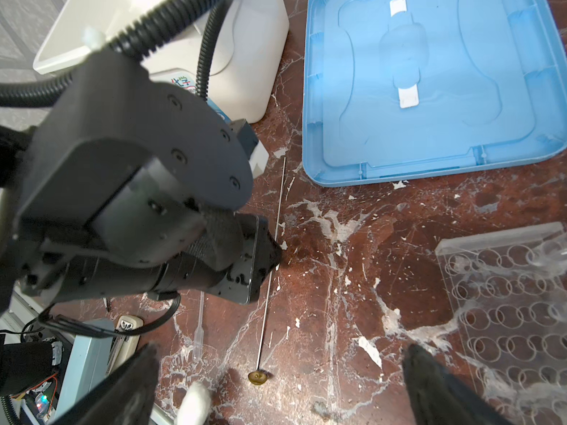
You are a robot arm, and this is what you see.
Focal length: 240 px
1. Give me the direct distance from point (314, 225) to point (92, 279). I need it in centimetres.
21.5 centimetres
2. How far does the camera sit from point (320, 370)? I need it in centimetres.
24.0 centimetres
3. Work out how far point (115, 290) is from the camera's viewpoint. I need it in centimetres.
13.3 centimetres
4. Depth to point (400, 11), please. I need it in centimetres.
32.6 centimetres
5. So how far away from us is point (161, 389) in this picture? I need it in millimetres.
300 millimetres
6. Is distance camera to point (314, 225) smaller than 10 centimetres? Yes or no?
no
